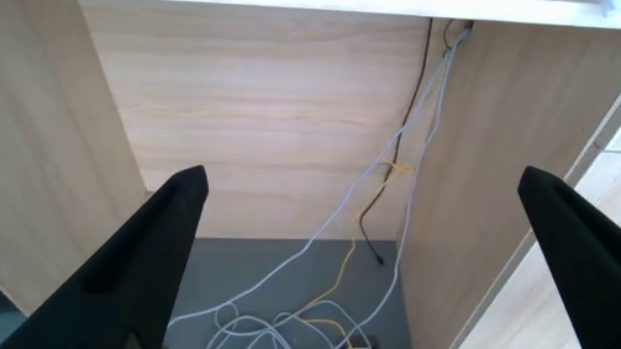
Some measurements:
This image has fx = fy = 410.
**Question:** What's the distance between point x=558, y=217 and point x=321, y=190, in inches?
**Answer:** Straight line: 40.2 inches.

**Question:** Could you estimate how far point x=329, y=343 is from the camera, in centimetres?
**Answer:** I'd estimate 105.4 centimetres.

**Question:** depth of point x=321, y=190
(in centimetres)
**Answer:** Roughly 112.8 centimetres.

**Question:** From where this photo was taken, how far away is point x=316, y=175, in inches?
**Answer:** Around 43.0 inches.

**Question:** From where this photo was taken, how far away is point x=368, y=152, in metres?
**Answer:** Somewhere near 1.034 metres.

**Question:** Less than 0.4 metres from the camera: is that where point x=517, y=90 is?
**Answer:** no

